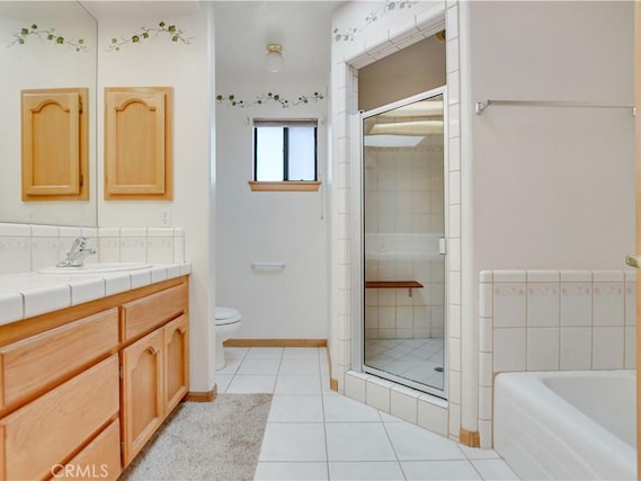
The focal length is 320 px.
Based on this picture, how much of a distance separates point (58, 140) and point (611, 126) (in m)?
2.75

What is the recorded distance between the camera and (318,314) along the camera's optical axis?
9.46 feet

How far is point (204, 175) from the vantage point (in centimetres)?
188

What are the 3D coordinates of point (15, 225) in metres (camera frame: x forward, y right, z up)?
(1.34, -1.32, 0.06)

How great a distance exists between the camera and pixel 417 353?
2112 millimetres

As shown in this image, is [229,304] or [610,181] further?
[229,304]

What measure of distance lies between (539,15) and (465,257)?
1183 millimetres

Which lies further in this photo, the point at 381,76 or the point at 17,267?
the point at 381,76

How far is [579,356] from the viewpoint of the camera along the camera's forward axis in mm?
1514

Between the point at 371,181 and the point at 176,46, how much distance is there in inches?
57.4

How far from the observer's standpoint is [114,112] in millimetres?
1840

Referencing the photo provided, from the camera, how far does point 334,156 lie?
2.11m

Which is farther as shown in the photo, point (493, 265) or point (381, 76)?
point (381, 76)

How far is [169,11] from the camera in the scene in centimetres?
184

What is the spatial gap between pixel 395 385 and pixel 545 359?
748 millimetres

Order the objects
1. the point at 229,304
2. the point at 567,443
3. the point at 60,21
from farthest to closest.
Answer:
the point at 229,304 → the point at 60,21 → the point at 567,443

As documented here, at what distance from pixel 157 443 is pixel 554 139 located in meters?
2.36

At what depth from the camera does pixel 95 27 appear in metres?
1.83

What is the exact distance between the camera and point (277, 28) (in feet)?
7.26

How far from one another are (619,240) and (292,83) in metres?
2.56

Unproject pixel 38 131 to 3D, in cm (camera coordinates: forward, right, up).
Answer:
(153, -139, 54)

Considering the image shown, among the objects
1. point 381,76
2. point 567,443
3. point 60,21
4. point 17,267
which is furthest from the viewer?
point 381,76

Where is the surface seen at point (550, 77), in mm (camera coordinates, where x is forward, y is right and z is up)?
(1511, 1083, 772)
